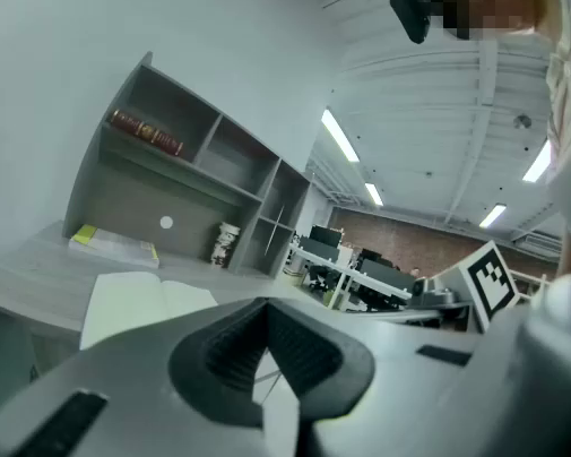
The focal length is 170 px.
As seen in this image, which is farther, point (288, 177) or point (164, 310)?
point (288, 177)

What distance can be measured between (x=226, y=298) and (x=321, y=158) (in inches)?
136.57

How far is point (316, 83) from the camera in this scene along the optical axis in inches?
36.90

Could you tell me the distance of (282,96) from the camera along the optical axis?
2.544 ft

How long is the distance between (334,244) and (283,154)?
219.8 cm

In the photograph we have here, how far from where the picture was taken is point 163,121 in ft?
1.44

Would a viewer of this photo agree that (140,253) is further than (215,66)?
No

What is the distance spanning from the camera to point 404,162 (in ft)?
8.76

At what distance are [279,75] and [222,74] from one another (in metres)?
0.36

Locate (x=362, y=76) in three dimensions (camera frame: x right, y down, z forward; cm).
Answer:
(92.4, -169.2, 144.7)

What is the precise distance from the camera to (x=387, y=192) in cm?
403.9

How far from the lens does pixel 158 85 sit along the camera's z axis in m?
0.34

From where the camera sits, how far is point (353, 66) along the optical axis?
1360mm

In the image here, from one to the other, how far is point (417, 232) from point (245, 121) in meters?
5.03

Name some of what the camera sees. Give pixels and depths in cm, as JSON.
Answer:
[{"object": "notebook", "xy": [138, 305], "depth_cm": 24.9}]

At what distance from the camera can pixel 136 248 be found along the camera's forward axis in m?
0.43

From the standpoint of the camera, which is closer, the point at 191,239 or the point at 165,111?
the point at 165,111

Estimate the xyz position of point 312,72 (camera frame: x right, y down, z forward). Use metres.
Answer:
(0.211, -1.044, 0.894)
